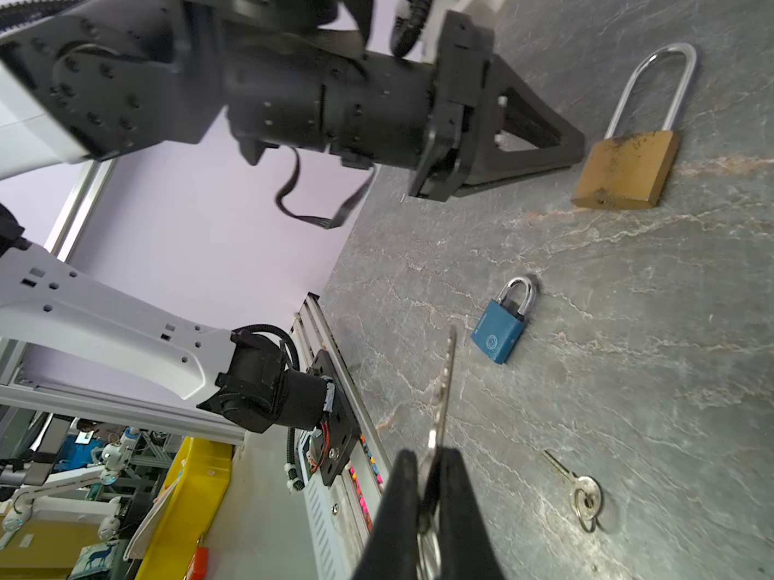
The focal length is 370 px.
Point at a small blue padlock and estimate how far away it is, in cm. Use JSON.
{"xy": [501, 324], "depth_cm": 27.4}
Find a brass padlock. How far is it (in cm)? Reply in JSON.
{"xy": [628, 163], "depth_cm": 23.7}
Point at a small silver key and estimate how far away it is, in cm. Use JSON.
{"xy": [585, 485], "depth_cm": 19.8}
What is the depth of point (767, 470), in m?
0.147
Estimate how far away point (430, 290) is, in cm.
39.5
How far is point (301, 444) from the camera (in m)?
0.513
